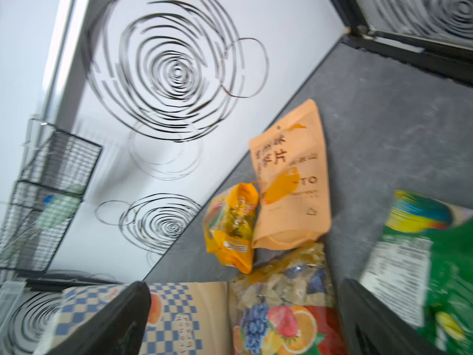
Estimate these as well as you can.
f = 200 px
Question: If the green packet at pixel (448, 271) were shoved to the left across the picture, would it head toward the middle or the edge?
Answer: The middle

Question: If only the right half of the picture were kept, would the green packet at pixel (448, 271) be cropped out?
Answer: No

